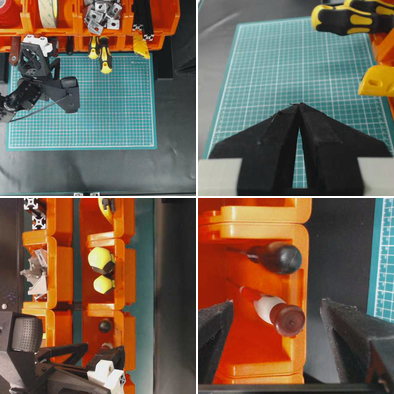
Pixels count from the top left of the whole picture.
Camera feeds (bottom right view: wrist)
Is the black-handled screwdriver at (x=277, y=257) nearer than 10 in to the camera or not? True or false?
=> True.
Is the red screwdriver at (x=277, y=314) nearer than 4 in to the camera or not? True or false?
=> False.
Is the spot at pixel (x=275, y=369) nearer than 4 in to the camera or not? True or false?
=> False.
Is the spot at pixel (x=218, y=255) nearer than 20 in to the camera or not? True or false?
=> True.
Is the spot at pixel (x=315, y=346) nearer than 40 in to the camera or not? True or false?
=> True.
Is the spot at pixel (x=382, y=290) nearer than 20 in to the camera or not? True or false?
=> True.
